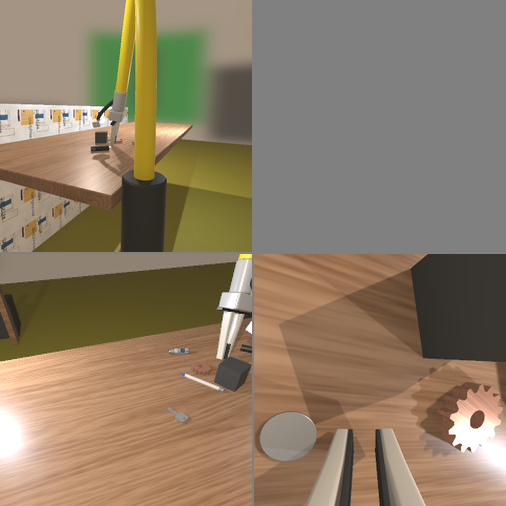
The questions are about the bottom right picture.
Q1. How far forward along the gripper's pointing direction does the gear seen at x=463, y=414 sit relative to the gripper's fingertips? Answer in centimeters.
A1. 1.7

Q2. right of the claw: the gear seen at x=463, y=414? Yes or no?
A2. Yes

